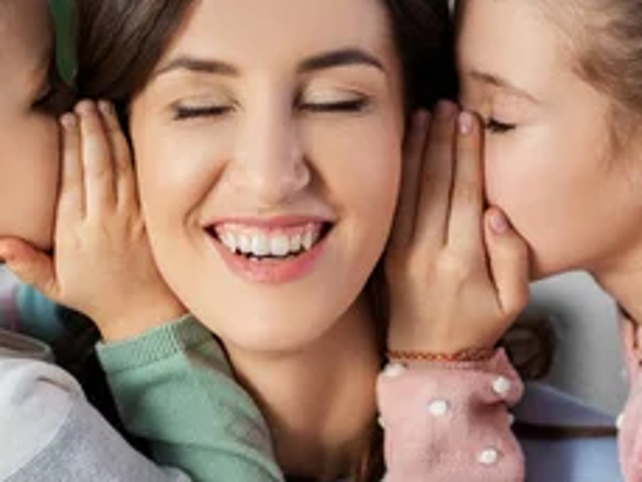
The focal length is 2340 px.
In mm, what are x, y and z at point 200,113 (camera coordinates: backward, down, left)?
(-1364, -74, 70)

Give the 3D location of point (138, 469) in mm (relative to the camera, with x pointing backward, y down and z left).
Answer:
(-1318, 129, 103)

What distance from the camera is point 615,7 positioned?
1.38 meters

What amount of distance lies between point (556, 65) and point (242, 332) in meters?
0.24

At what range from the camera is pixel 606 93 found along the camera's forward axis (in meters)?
1.39

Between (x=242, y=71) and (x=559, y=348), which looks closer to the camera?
(x=242, y=71)

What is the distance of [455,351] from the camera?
1396 millimetres

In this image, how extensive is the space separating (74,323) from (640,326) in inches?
14.5

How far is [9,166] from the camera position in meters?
1.38

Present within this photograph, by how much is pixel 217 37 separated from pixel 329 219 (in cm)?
12

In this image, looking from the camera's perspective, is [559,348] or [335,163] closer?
[335,163]

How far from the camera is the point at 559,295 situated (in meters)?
3.75

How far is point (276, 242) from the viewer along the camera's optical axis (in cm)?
134

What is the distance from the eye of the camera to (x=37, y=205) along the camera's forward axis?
139 cm

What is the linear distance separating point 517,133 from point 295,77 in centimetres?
14

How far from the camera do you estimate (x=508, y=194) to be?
54.7 inches

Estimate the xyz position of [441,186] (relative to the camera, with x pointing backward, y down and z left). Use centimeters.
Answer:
(-140, -3, -7)

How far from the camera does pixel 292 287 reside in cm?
134

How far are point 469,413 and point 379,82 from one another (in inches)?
7.9

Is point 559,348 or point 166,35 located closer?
point 166,35

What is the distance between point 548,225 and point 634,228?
66mm
